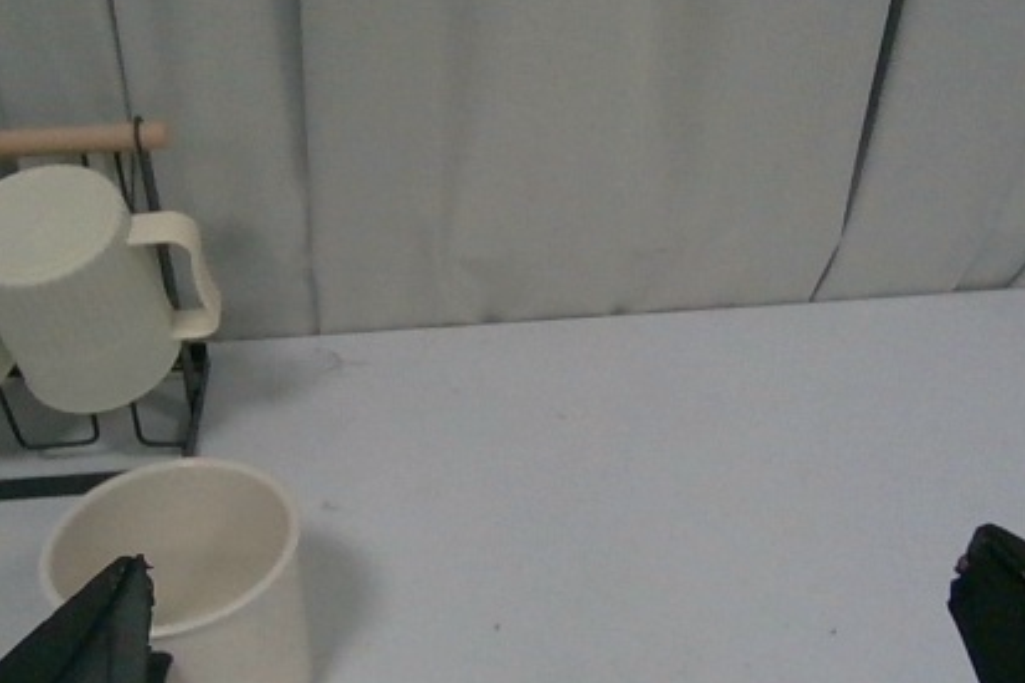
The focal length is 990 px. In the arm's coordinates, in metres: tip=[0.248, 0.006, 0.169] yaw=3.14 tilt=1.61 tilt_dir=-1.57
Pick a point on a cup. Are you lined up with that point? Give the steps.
Cup: pixel (214, 527)
Going straight down, the gripper lands: below the picture
Offset right in the picture ≈ -0.107 m
Offset up in the picture ≈ 0.256 m
Picture right, in the arm's axes = (cos(yaw), sin(yaw)) = (cos(3.14), sin(3.14)) = (-1.000, 0.002)
Picture up, in the arm's axes = (-sin(yaw), cos(yaw)) = (-0.002, -1.000)
Move = offset right * picture right + offset up * picture up = -0.107 * (-1.000, 0.002) + 0.256 * (-0.002, -1.000) = (0.106, -0.256) m
Target = tip + move = (0.248, 0.006) + (0.106, -0.256) = (0.354, -0.250) m
Length of the move = sqrt(0.106^2 + (-0.256)^2) = 0.277 m
Lined up (within 0.02 m)? 0.277 >= 0.02, so no
